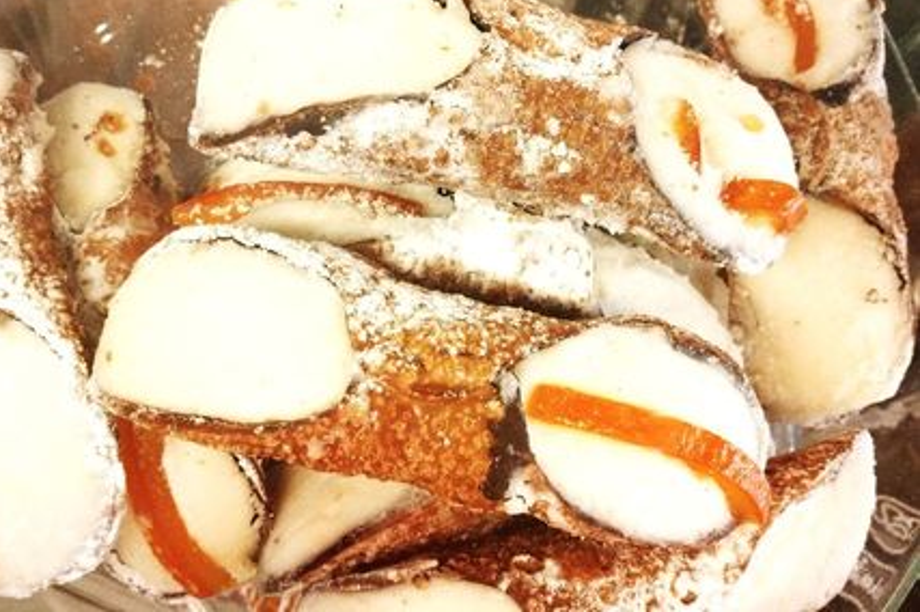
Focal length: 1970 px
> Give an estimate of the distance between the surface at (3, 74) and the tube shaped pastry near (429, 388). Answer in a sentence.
The actual distance between the surface at (3, 74) and the tube shaped pastry near (429, 388) is close to 10.5 cm.
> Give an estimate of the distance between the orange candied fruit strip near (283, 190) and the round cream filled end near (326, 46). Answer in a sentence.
The real-world distance between the orange candied fruit strip near (283, 190) and the round cream filled end near (326, 46) is approximately 3.5 cm.
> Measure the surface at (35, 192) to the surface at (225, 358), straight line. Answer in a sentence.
The distance of the surface at (35, 192) from the surface at (225, 358) is about 5.7 cm.
